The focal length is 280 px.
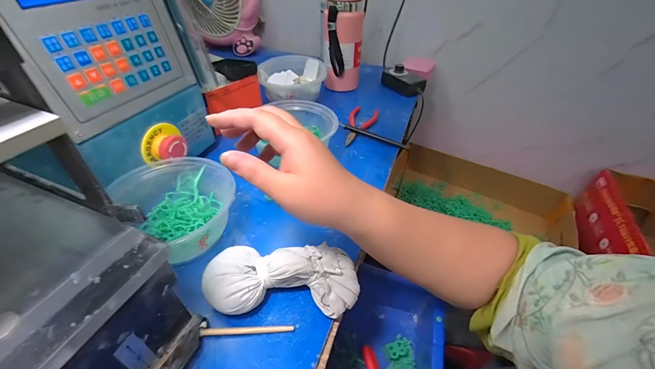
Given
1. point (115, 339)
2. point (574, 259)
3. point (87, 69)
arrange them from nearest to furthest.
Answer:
point (115, 339), point (574, 259), point (87, 69)

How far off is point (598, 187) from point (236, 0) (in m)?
1.016

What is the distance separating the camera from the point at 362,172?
42.6cm

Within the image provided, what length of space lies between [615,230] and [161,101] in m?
0.909

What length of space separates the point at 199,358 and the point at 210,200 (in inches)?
6.74

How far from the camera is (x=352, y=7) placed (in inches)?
21.14

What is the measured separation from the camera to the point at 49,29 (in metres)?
0.242

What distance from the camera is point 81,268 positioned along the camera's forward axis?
5.07 inches

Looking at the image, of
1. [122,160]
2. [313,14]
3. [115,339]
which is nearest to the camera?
[115,339]

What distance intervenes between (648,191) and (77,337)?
108.8 centimetres

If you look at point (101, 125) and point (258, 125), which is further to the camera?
point (101, 125)

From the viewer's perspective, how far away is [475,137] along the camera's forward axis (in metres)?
0.886

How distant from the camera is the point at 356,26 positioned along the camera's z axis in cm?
55.1

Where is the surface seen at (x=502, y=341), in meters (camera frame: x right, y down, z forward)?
(0.161, 0.144, 0.262)

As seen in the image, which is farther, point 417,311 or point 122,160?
point 417,311

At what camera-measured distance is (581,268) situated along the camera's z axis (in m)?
0.214

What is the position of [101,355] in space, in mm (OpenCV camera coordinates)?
(-132, 101, 167)

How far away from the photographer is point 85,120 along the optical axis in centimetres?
27.5

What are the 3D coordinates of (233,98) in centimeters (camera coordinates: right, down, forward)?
(-15.7, -14.4, 47.6)

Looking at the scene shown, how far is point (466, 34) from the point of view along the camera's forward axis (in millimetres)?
714

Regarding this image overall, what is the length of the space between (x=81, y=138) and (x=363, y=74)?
0.578m

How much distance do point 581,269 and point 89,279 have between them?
309 millimetres
